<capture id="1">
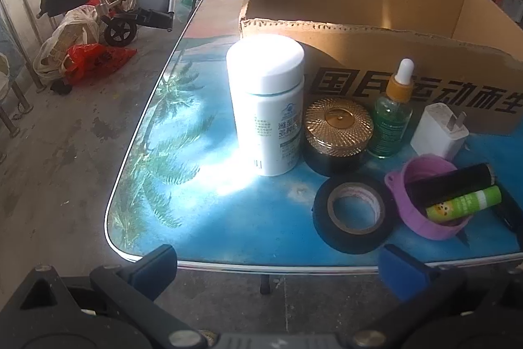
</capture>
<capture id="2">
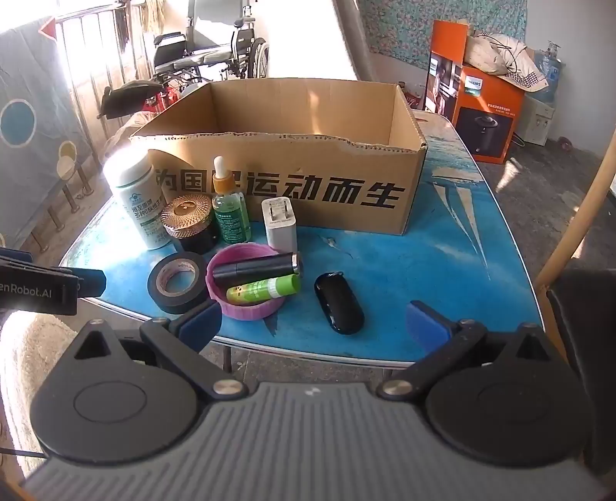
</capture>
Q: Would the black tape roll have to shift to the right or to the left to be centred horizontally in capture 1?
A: left
